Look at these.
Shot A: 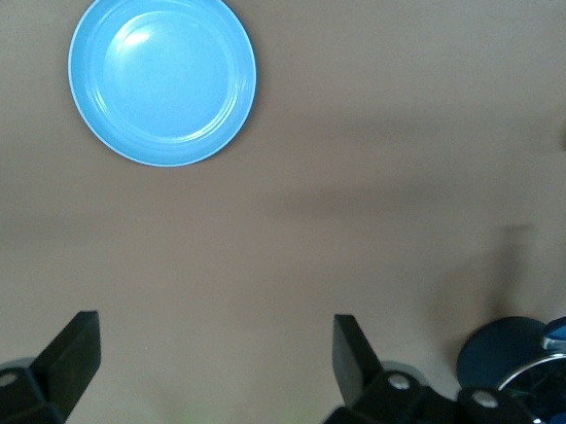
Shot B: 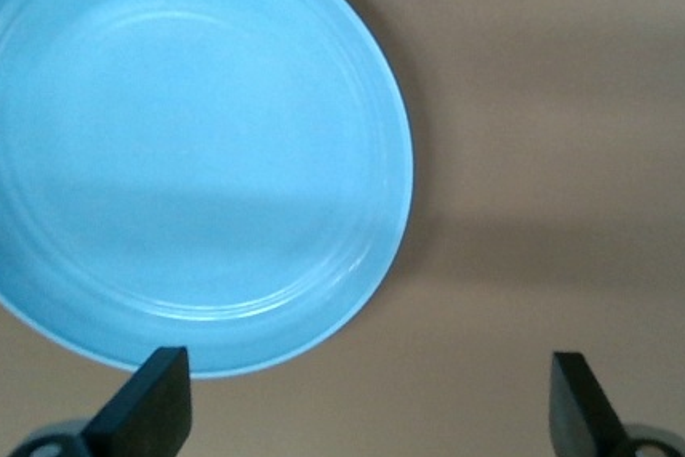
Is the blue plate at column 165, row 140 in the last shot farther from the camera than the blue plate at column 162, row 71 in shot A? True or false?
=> false
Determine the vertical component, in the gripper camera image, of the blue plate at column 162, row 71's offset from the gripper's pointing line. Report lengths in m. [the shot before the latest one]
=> up 0.146
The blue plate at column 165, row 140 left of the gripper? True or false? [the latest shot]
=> true
